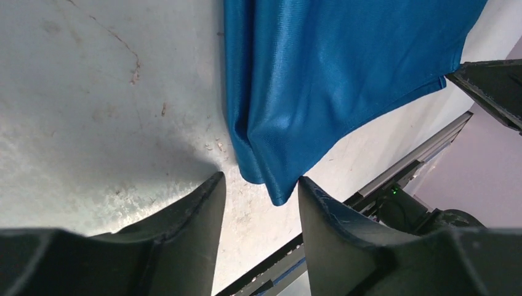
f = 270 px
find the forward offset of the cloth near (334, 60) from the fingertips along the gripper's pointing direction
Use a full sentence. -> The along-axis distance from the fingertips to the cloth near (334, 60) works out to 50 millimeters.
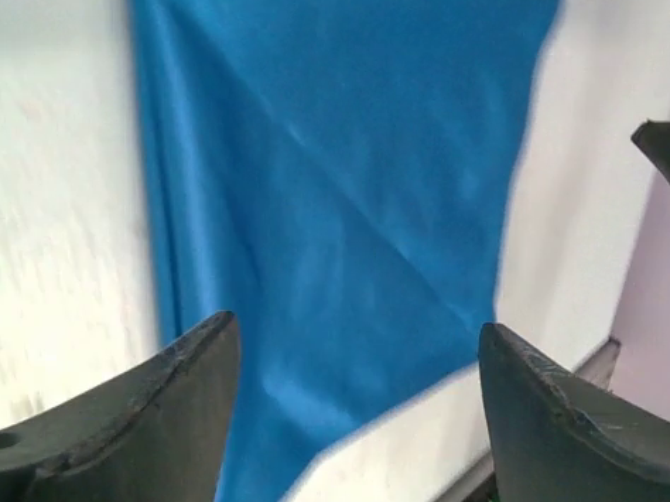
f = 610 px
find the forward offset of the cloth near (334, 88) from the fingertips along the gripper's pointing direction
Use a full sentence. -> The along-axis distance from the fingertips to the cloth near (334, 88) works out to 130 millimeters.
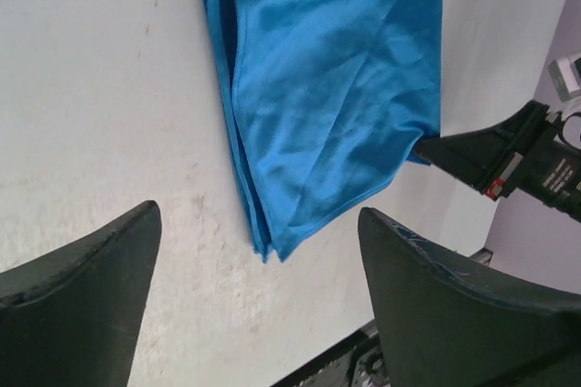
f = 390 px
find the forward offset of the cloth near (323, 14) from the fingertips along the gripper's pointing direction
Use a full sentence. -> The along-axis distance from the fingertips to the cloth near (323, 14) works out to 191 millimeters.
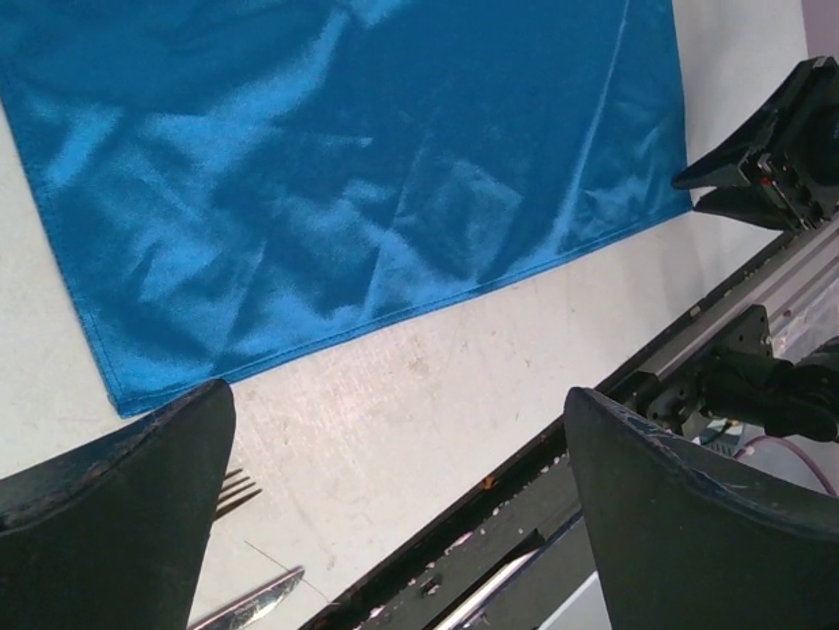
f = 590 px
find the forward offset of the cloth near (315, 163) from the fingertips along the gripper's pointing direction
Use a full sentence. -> The along-axis distance from the fingertips to the cloth near (315, 163) works out to 202 millimeters.
